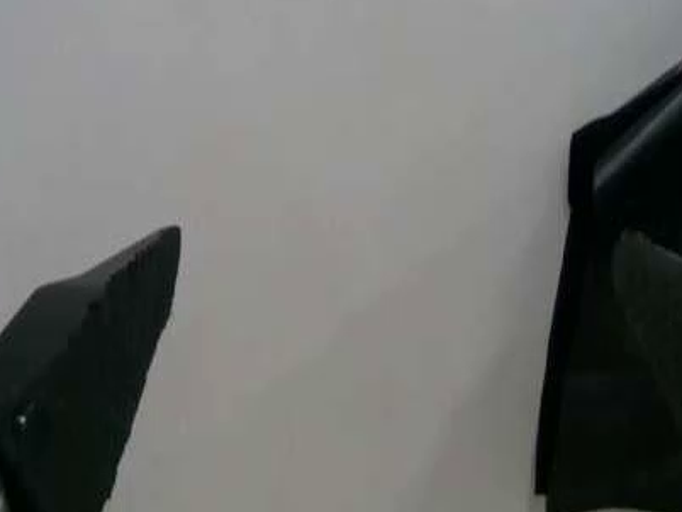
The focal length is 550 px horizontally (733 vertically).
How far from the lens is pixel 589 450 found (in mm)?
495

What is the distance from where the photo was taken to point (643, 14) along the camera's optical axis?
451mm

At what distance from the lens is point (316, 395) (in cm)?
54.1

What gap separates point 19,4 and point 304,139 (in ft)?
0.861

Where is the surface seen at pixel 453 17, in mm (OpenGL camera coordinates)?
(96, 150, -460)

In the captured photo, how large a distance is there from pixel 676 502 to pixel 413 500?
0.248 metres

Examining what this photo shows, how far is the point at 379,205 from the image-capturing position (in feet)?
1.631

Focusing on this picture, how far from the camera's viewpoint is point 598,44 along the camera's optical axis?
1.502ft

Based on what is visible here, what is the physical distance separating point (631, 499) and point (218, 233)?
0.430 m

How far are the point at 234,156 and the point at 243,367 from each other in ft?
0.505

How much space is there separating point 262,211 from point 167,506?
10.32 inches

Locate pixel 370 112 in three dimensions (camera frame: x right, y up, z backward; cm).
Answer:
(2.7, 9.4, -48.0)

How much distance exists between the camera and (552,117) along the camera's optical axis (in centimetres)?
47.3

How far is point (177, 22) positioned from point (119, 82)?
66 mm

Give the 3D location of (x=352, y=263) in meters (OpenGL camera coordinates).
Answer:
(0.011, -0.005, -0.510)

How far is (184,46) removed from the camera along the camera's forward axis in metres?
0.477

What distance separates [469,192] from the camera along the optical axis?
490mm

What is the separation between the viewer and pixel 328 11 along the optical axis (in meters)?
0.465

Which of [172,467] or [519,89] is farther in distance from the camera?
[172,467]

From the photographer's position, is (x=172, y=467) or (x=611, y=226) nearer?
(x=611, y=226)
